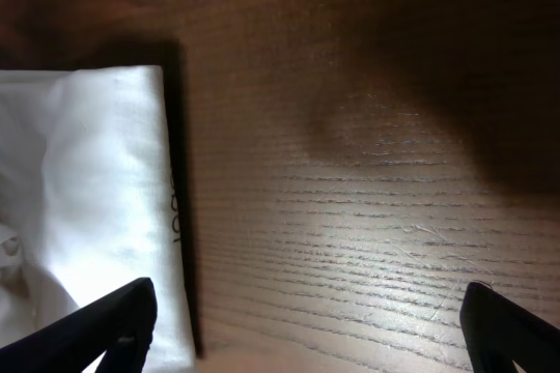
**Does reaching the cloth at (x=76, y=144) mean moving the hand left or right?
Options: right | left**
left

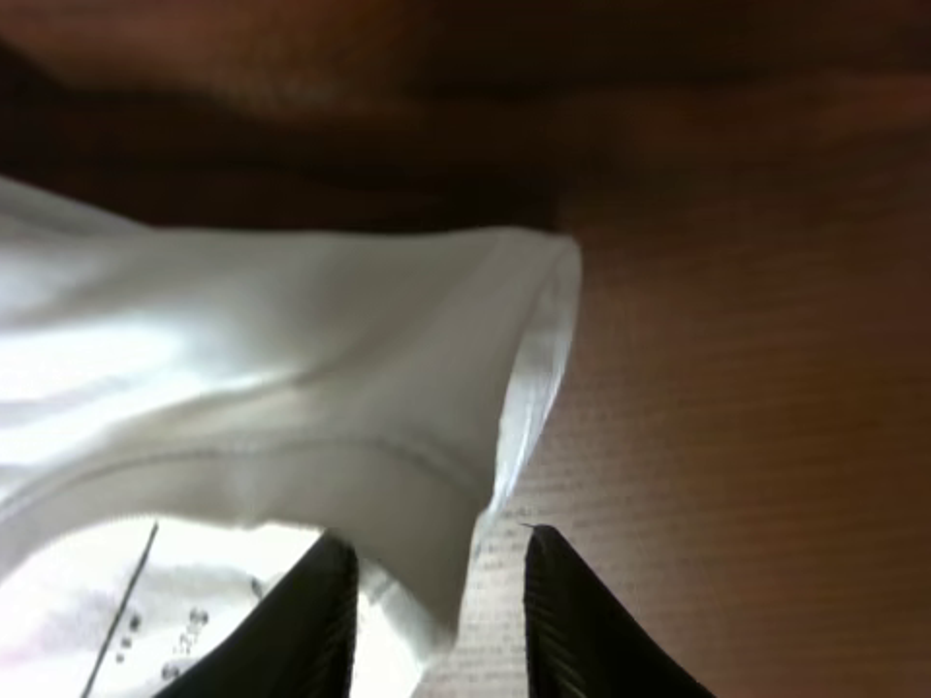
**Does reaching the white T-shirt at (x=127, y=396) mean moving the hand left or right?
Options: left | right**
left

